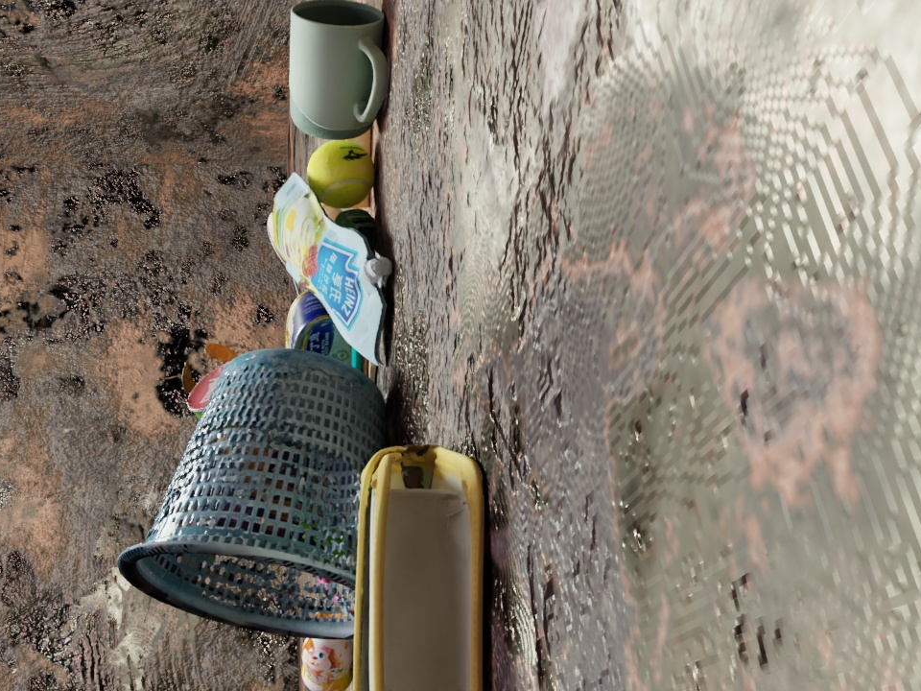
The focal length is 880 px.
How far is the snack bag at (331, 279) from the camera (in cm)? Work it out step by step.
Edge pixels: (293, 173), (382, 364)
Real size across the view ≈ 19.3 cm
Size in pixels = √((382 - 293)² + (364 - 173)²) = 211 px
Distance = focal length × real size / size in pixels = 880 × 19.3 / 211 = 80.5 cm
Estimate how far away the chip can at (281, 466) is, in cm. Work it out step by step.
Edge pixels: (266, 349), (266, 574)
Real size across the view ≈ 23.1 cm
Size in pixels = 574 - 349 = 225 px
Distance = focal length × real size / size in pixels = 880 × 23.1 / 225 = 90.3 cm
